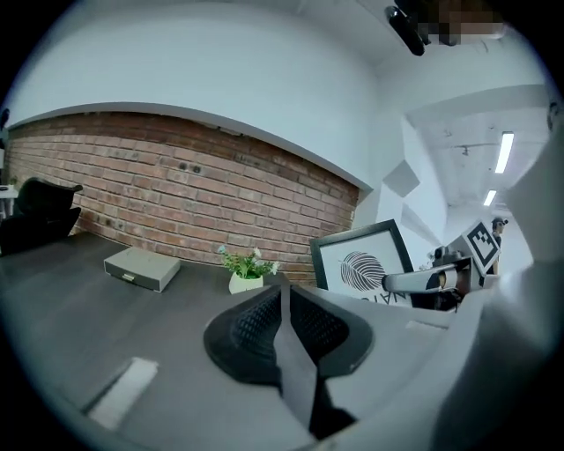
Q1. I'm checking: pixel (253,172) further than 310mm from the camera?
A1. Yep

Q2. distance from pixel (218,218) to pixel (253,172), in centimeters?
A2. Around 28.8cm, point to point.

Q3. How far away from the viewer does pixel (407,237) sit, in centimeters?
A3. It's about 153.7cm away.

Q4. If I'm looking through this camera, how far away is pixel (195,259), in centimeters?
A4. Depth: 57.0cm.

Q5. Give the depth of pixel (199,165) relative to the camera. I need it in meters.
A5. It's 0.535m away.

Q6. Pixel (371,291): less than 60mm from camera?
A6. Nope

